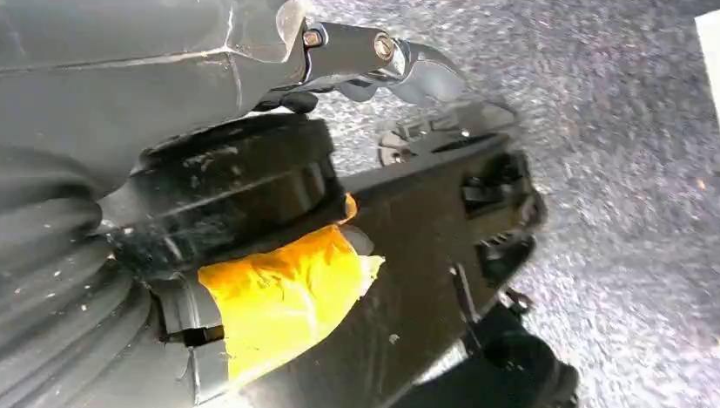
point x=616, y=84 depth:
300 mm.
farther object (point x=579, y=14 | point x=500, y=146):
Point x=579, y=14.
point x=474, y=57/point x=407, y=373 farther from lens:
Point x=474, y=57.
